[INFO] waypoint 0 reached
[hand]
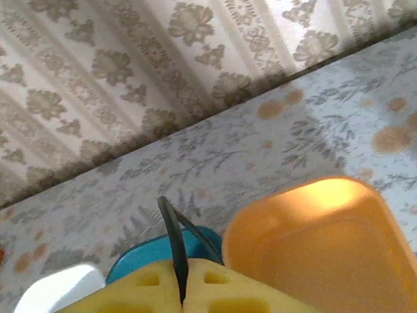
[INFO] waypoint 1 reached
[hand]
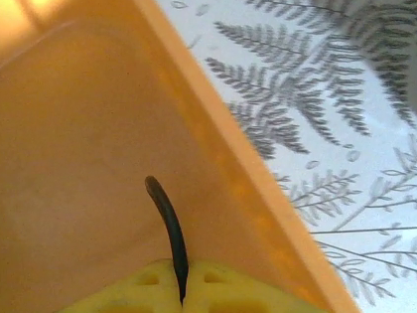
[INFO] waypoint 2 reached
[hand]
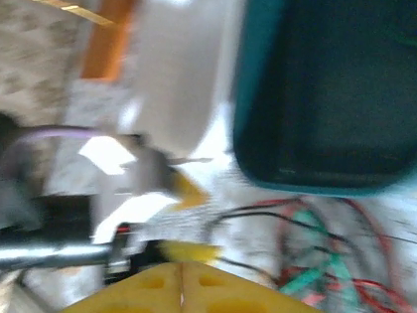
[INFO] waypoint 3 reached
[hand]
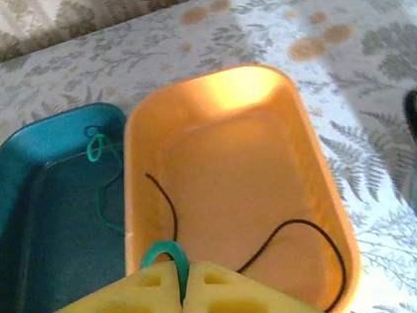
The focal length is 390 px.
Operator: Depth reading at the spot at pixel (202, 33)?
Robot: Roughly 52.4 cm.
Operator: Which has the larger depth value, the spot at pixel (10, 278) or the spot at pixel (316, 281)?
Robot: The spot at pixel (10, 278).
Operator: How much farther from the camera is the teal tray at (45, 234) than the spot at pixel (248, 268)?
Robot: Something like 7.2 cm.
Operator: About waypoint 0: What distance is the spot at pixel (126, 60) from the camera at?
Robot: Approximately 57.6 cm.
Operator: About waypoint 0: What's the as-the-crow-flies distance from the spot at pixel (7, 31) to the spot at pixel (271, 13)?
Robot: Roughly 37.7 cm in a straight line.
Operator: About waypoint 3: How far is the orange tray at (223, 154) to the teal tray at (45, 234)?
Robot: Roughly 21.0 cm in a straight line.
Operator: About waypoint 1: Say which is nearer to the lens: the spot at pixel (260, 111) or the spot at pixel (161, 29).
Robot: The spot at pixel (161, 29) is closer to the camera.
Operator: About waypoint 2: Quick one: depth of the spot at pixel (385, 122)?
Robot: Roughly 30.1 cm from the viewpoint.
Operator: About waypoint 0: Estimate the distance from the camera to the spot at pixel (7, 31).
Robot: 52.2 cm from the camera.
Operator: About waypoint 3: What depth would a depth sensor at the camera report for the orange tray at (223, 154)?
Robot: Roughly 40.5 cm.
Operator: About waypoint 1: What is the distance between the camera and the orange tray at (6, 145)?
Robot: About 18.7 cm.
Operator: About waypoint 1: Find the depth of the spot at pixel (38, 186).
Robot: Maybe 18.3 cm.
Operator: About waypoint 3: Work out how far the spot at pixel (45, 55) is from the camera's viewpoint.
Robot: The spot at pixel (45, 55) sits about 60.0 cm away.
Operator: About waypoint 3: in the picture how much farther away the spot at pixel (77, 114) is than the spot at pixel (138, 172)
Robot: 5.9 cm farther.
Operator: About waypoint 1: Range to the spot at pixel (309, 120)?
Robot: Somewhere near 17.0 cm.
